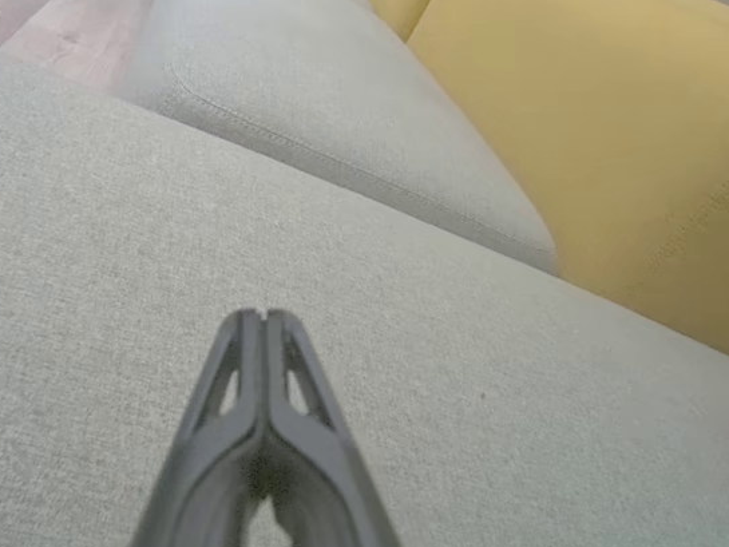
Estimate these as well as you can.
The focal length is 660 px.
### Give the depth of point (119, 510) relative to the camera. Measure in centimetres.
approx. 20.3 centimetres

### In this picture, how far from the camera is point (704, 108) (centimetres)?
approx. 80.3 centimetres

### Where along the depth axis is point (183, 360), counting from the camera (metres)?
approx. 0.261 metres

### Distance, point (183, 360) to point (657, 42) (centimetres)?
approx. 86.3 centimetres

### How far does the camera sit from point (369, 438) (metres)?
approx. 0.287 metres

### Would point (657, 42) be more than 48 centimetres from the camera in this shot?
yes

